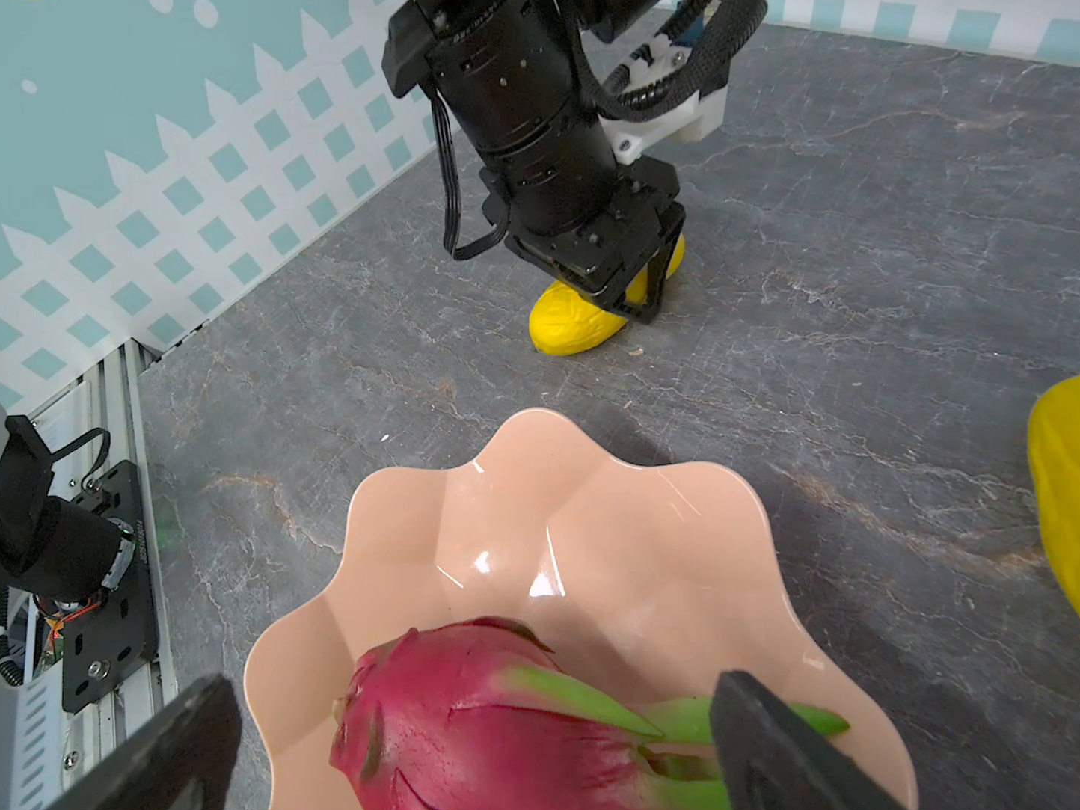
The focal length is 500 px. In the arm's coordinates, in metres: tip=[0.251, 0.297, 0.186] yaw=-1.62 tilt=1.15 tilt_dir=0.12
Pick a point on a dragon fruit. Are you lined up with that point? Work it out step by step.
Dragon fruit: at (469, 763)
Where the gripper would land if lowered straight down: (569, 762)
Gap right in the image: about -0.032 m
Gap up in the image: about -0.001 m
Image right, in the arm's axes = (cos(yaw), sin(yaw)) = (cos(-1.62), sin(-1.62)) = (-0.049, -0.999)
Image up, in the arm's axes = (-sin(yaw), cos(yaw)) = (0.999, -0.049)
Move = gap right * image right + gap up * image up = -0.032 * (-0.049, -0.999) + (-0.001) * (0.999, -0.049) = (0.001, 0.032) m
Goal = tip + move = (0.251, 0.297) + (0.001, 0.032) = (0.252, 0.329) m
Distance to move = sqrt(0.001^2 + 0.032^2) = 0.032 m
Lined up (within 0.02 m)? 0.032 >= 0.02, so no
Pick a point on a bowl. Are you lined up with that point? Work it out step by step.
Bowl: at (545, 428)
Where the gripper would land if lowered straight down: (569, 762)
Gap right in the image: about 0.002 m
Gap up in the image: about 0.137 m
Image right, in the arm's axes = (cos(yaw), sin(yaw)) = (cos(-1.62), sin(-1.62)) = (-0.049, -0.999)
Image up, in the arm's axes = (-sin(yaw), cos(yaw)) = (0.999, -0.049)
Move = gap right * image right + gap up * image up = 0.002 * (-0.049, -0.999) + 0.137 * (0.999, -0.049) = (0.137, -0.009) m
Goal = tip + move = (0.251, 0.297) + (0.137, -0.009) = (0.388, 0.288) m
Distance to move = sqrt(0.137^2 + (-0.009)^2) = 0.137 m
Lined up (within 0.02 m)? 0.137 >= 0.02, so no
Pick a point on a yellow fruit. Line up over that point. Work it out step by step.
Yellow fruit: at (570, 324)
Where the gripper would land if lowered straight down: (569, 762)
Gap right in the image: about 0.020 m
Gap up in the image: about 0.238 m
Image right, in the arm's axes = (cos(yaw), sin(yaw)) = (cos(-1.62), sin(-1.62)) = (-0.049, -0.999)
Image up, in the arm's axes = (-sin(yaw), cos(yaw)) = (0.999, -0.049)
Move = gap right * image right + gap up * image up = 0.020 * (-0.049, -0.999) + 0.238 * (0.999, -0.049) = (0.237, -0.032) m
Goal = tip + move = (0.251, 0.297) + (0.237, -0.032) = (0.488, 0.265) m
Distance to move = sqrt(0.237^2 + (-0.032)^2) = 0.239 m
Lined up already (within 0.02 m)? 0.239 >= 0.02, so no
